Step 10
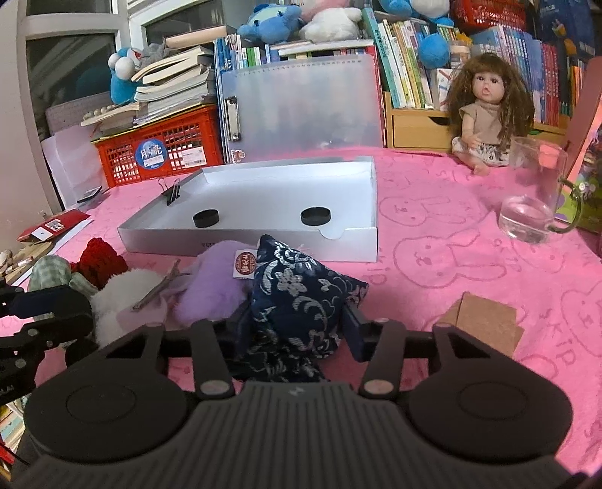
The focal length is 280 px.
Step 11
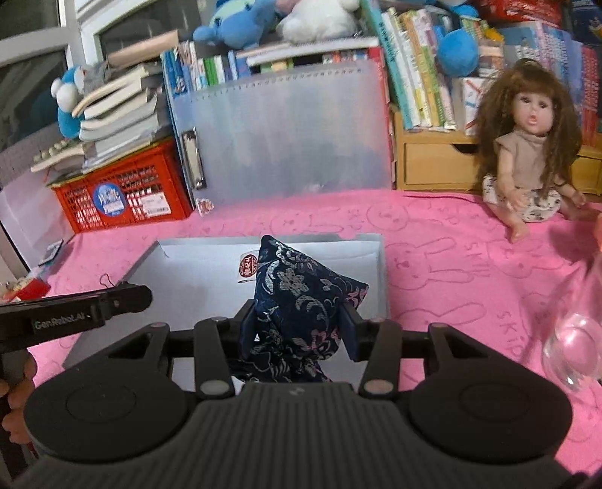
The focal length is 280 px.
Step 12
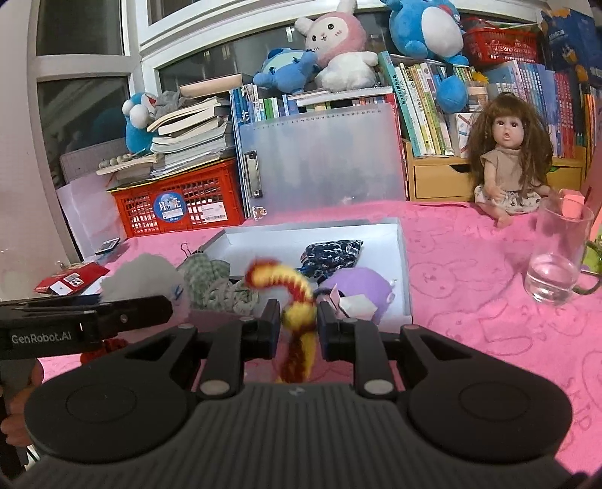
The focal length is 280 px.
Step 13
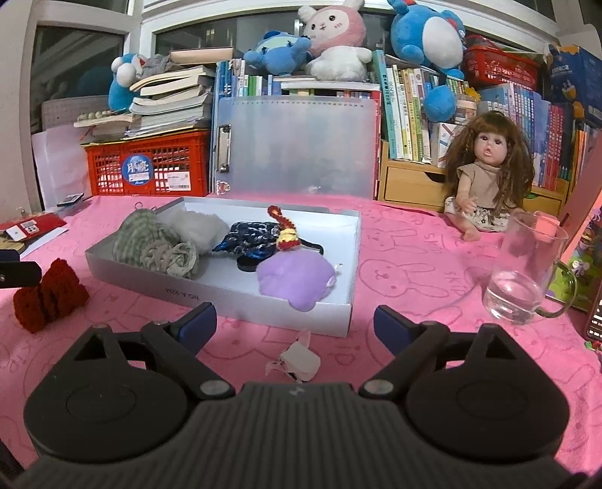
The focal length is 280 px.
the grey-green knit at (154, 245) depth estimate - 26.4 cm
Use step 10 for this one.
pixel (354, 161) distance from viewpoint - 41.6 cm
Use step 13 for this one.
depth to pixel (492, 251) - 36.3 cm
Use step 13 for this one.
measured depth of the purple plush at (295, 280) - 23.7 cm
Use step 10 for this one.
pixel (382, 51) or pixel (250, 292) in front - pixel (250, 292)
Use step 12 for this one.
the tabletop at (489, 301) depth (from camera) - 24.3 cm
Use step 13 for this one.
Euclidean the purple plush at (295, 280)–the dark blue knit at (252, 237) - 9.6 cm
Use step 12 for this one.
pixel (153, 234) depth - 67.4 cm
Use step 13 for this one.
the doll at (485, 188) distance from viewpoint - 42.5 cm
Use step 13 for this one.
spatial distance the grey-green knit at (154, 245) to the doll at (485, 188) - 52.9 cm
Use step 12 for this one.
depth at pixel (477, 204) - 43.7 cm
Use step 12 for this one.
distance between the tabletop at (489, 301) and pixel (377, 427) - 27.6 cm
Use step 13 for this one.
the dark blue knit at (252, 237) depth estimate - 31.1 cm
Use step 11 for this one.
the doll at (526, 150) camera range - 27.8 cm
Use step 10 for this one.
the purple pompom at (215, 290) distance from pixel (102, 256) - 17.5 cm
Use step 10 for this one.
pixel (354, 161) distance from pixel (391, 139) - 19.5 cm
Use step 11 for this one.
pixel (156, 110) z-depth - 37.7 cm
